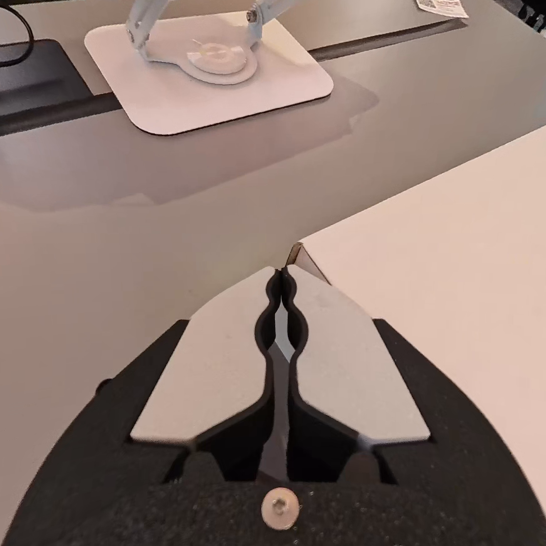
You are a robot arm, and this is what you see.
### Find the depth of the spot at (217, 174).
around 28.0 cm

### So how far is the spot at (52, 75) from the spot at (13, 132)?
around 7.8 cm

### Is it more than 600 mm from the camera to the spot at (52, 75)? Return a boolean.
false

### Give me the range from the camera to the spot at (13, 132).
around 27.0 cm

